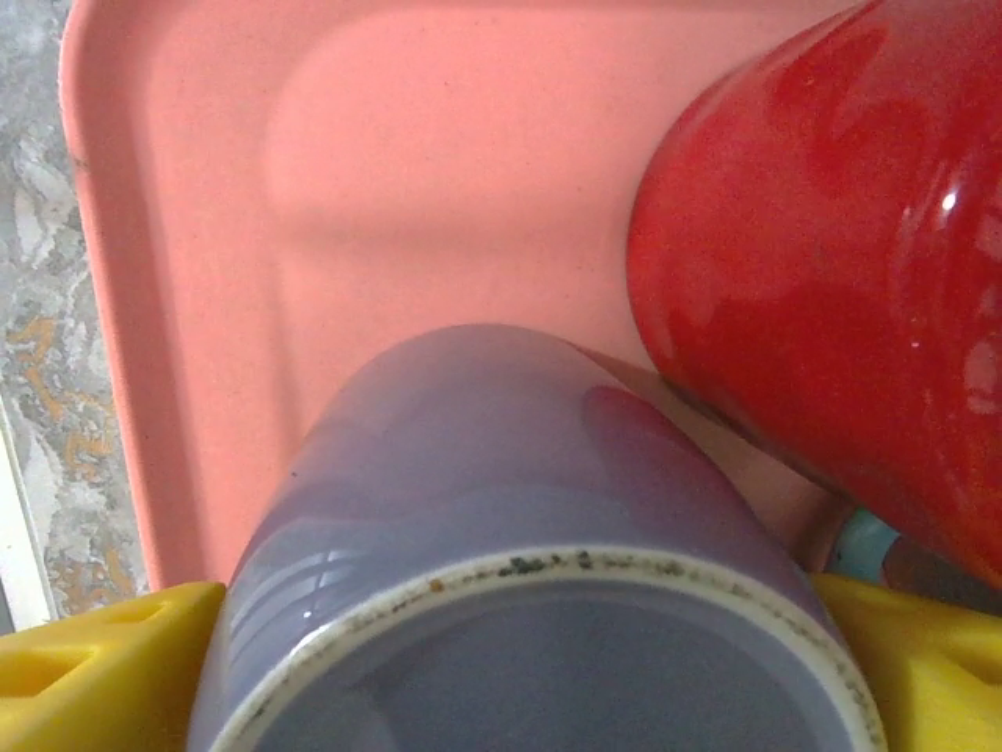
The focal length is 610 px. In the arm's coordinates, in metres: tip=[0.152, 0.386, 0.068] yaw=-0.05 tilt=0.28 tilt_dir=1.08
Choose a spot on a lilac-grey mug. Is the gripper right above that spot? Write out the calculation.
Lilac-grey mug: at (501, 517)
Going straight down, the gripper lands at: (482, 490)
Gap right in the picture ≈ -0.003 m
Gap up in the picture ≈ 0.027 m (measured in the arm's xy plane; from this camera angle, the point appears below the landing spot)
Picture right, in the arm's axes = (cos(yaw), sin(yaw)) = (cos(-0.05), sin(-0.05)) = (0.999, -0.050)
Picture up, in the arm's axes = (-sin(yaw), cos(yaw)) = (0.050, 0.999)
Move = gap right · picture right + gap up · picture up = -0.003 · (0.999, -0.050) + 0.027 · (0.050, 0.999) = (-0.002, 0.027) m
Target = tip + move = (0.152, 0.386) + (-0.002, 0.027) = (0.150, 0.413) m
Length of the move = √((-0.002)² + 0.027²) = 0.027 m
Lined up (within 0.02 m)? 0.027 ≥ 0.02, so no
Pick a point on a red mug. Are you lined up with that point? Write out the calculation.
Red mug: at (828, 265)
Going straight down, the gripper lands at: (482, 490)
Gap right in the picture ≈ 0.034 m
Gap up in the picture ≈ 0.051 m
Picture right, in the arm's axes = (cos(yaw), sin(yaw)) = (cos(-0.05), sin(-0.05)) = (0.999, -0.050)
Picture up, in the arm's axes = (-sin(yaw), cos(yaw)) = (0.050, 0.999)
Move = gap right · picture right + gap up · picture up = 0.034 · (0.999, -0.050) + 0.051 · (0.050, 0.999) = (0.037, 0.049) m
Target = tip + move = (0.152, 0.386) + (0.037, 0.049) = (0.189, 0.435) m
Length of the move = √(0.037² + 0.049²) = 0.061 m
Lined up (within 0.02 m)? 0.061 ≥ 0.02, so no
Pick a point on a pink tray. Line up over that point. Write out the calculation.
Pink tray: at (188, 234)
Going straight down, the gripper lands at: (482, 490)
Gap right in the picture ≈ -0.058 m
Gap up in the picture ≈ 0.059 m
Picture right, in the arm's axes = (cos(yaw), sin(yaw)) = (cos(-0.05), sin(-0.05)) = (0.999, -0.050)
Picture up, in the arm's axes = (-sin(yaw), cos(yaw)) = (0.050, 0.999)
Move = gap right · picture right + gap up · picture up = -0.058 · (0.999, -0.050) + 0.059 · (0.050, 0.999) = (-0.055, 0.062) m
Target = tip + move = (0.152, 0.386) + (-0.055, 0.062) = (0.097, 0.448) m
Length of the move = √((-0.055)² + 0.062²) = 0.083 m
Lined up to begin with (within 0.02 m)? 0.083 ≥ 0.02, so no
